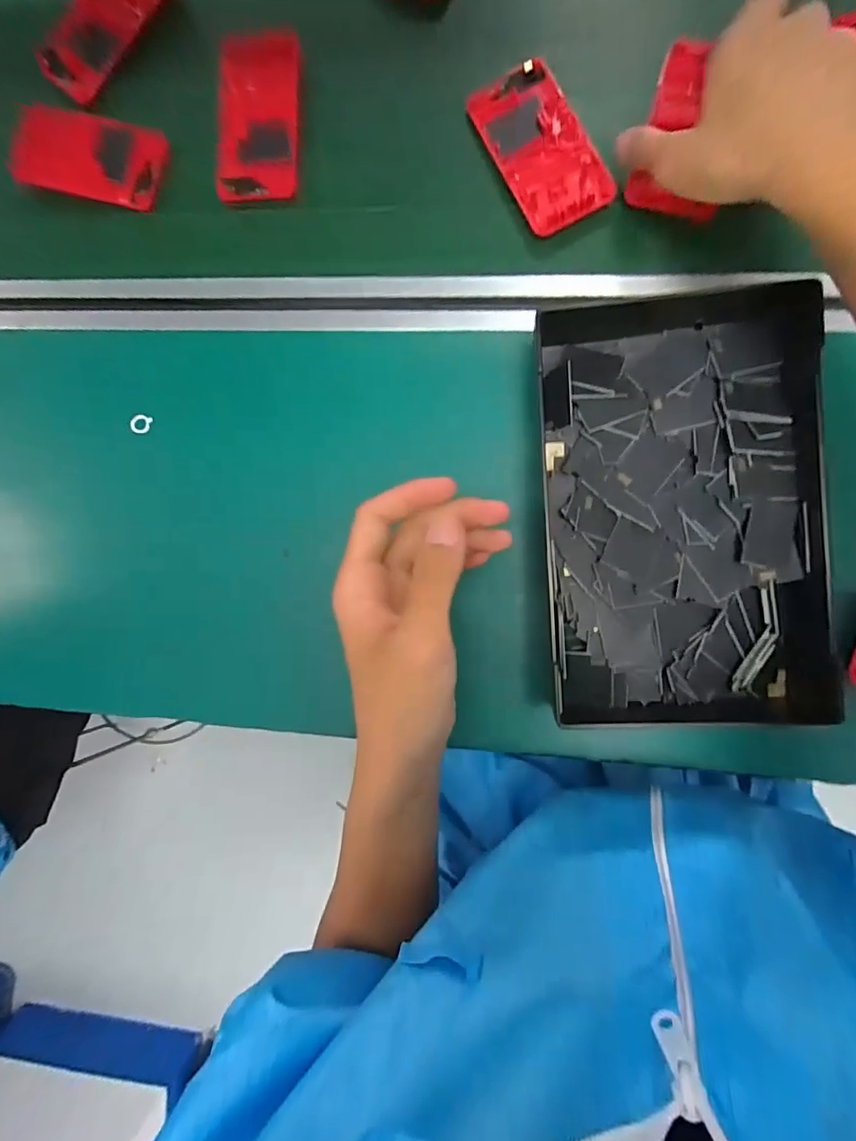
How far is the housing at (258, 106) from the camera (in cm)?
39.9
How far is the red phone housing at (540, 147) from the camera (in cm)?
37.0
